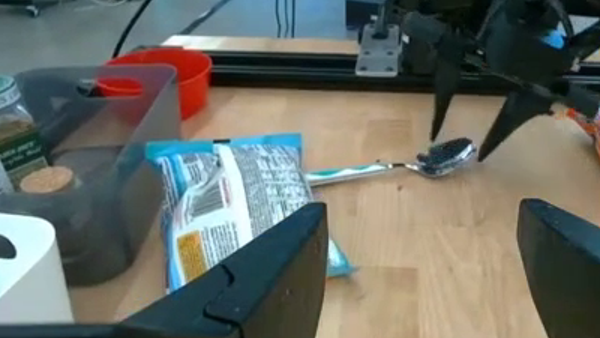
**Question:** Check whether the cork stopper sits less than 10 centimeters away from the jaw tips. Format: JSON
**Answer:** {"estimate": false}

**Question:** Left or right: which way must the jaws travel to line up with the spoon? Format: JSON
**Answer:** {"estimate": "right"}

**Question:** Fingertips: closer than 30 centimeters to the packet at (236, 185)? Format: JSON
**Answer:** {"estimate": true}

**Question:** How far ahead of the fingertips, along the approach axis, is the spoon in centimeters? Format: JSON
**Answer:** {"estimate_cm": 30.2}

